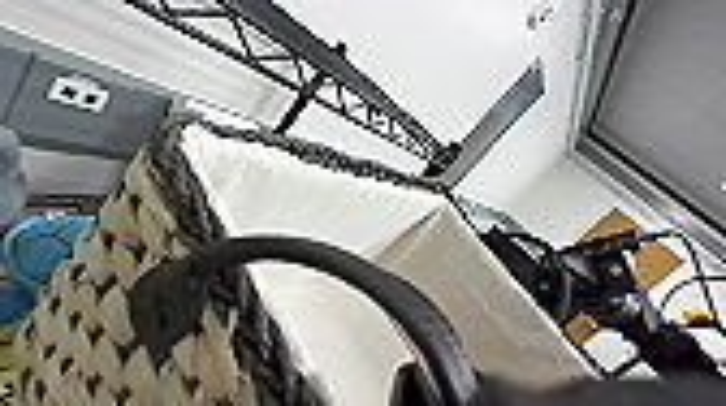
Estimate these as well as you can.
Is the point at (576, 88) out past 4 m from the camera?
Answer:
no
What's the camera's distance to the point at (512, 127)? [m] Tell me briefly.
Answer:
The point at (512, 127) appears at a camera distance of 2.031 m.
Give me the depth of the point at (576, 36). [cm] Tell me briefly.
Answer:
From the lens, the point at (576, 36) is about 168.4 cm away.
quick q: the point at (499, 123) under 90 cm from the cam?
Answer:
no
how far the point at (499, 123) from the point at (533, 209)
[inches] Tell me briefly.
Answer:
Straight-line distance, the point at (499, 123) to the point at (533, 209): 89.2 in.
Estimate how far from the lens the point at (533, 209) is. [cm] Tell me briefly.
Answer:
In this image, the depth of the point at (533, 209) is roughly 380.3 cm.
